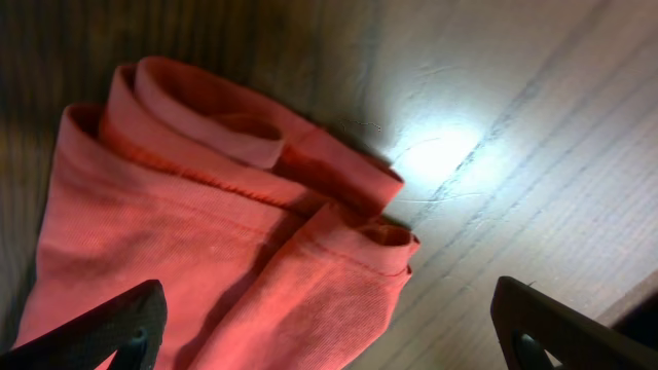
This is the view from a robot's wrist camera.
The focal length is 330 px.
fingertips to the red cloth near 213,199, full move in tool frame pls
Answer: left 37 mm, then up 20 mm, then forward 26 mm
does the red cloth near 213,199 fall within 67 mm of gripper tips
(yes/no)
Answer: yes
